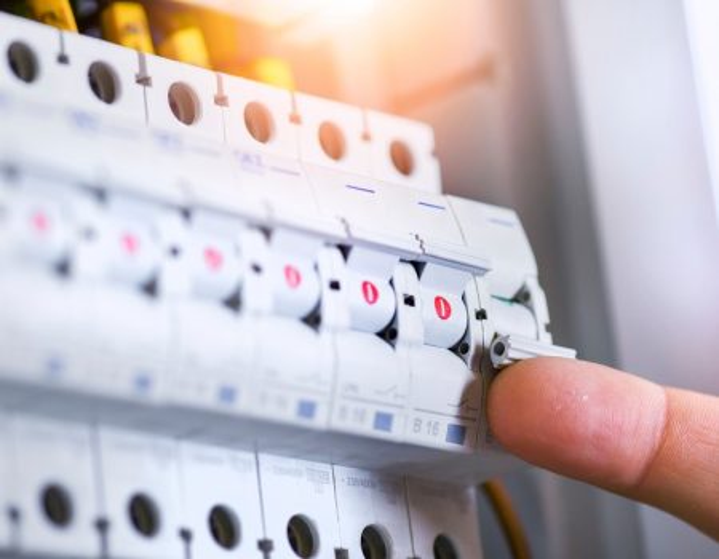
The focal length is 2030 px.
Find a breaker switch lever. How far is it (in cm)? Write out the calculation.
Pixel: (524, 350)
Edges: (491, 350), (575, 352)
Apparent size = sqrt((575 - 491)^2 + (352 - 350)^2) = 84 px
True size: about 1.5 cm
Distance from the camera = focal length * true size / apparent size = 2030 * 1.5 / 84 = 36.2 cm
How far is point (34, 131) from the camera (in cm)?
30.9
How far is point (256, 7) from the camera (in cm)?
41.2
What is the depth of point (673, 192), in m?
0.47
